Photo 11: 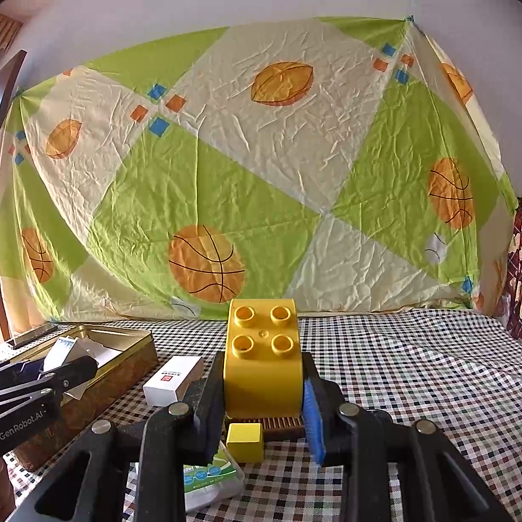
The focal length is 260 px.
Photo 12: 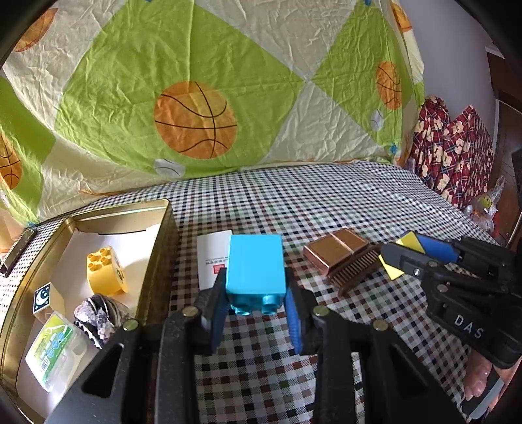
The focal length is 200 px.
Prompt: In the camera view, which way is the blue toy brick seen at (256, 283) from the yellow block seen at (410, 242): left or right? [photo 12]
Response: Left

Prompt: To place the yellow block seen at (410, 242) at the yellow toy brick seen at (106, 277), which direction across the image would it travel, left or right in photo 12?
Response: Left

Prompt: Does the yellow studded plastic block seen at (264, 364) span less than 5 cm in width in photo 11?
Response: Yes

